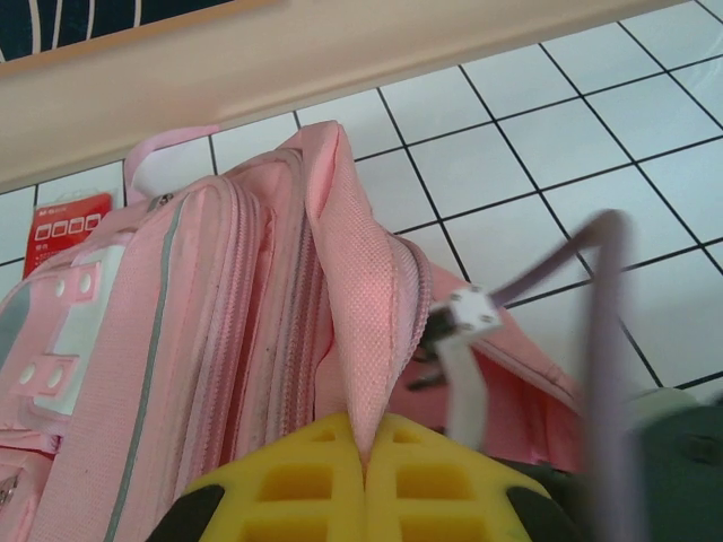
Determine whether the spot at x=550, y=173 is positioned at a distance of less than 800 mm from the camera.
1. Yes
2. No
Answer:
1.
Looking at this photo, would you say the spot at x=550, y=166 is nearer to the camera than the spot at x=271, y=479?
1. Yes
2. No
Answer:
2.
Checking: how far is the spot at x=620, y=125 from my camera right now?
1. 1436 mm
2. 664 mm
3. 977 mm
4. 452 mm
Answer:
4.
